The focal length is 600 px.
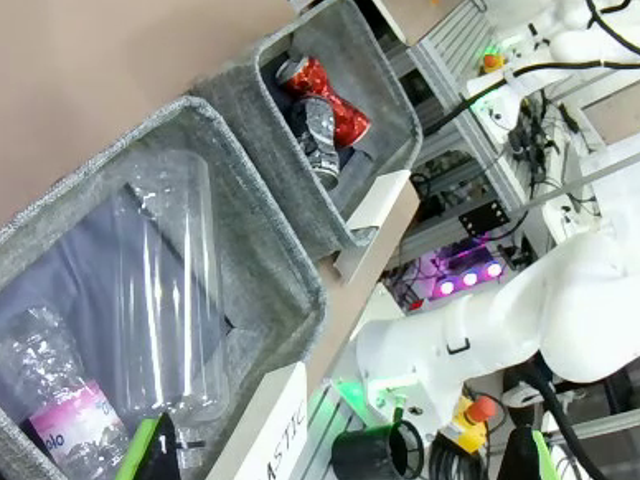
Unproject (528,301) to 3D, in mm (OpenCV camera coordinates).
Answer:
(257, 71, 704)

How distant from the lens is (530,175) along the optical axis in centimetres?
158.1

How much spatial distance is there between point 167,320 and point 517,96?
127.1 cm

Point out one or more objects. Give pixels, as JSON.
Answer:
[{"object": "red can", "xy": [320, 89]}]

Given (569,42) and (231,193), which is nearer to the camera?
(231,193)

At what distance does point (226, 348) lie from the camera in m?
0.49

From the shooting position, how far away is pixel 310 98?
61.3 cm

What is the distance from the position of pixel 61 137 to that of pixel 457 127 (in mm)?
1075

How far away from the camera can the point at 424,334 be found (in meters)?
0.78

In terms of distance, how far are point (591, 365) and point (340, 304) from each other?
293mm

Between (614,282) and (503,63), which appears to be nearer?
(614,282)

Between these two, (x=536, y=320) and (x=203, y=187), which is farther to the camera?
(x=536, y=320)

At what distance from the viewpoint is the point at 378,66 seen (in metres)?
0.68

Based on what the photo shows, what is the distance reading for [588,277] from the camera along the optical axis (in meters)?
0.64

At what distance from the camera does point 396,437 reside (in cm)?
74.0

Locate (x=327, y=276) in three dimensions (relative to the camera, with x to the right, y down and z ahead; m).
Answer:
(0.008, 0.039, 0.643)

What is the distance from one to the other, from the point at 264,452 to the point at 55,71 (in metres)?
0.38

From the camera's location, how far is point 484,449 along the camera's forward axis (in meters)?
0.96
